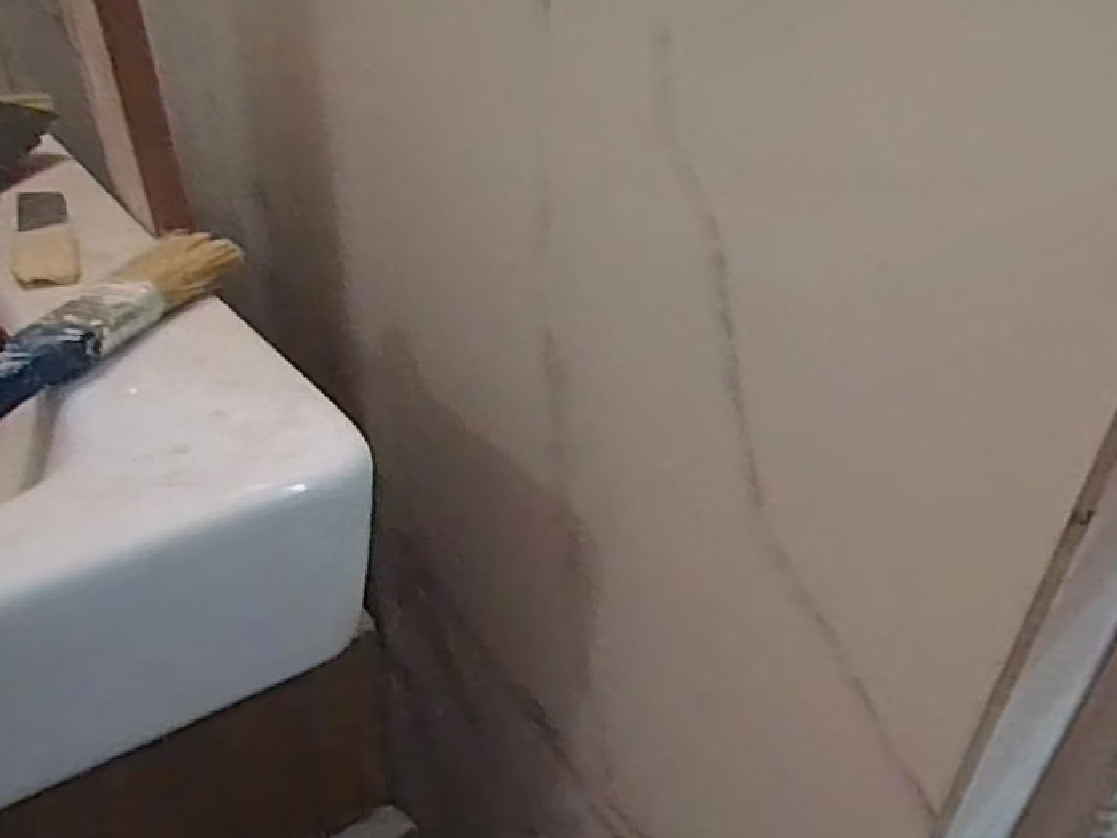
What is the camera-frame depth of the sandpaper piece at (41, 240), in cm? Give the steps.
Edge pixels: (45, 191), (45, 287)
Physical size across the line of sight ≈ 3.7 cm
Size in the image = 287 − 191 = 96 px
Focal length ≈ 920 px
Depth = focal length × physical size ÷ size in the image = 920 × 3.7 ÷ 96 = 35.5 cm
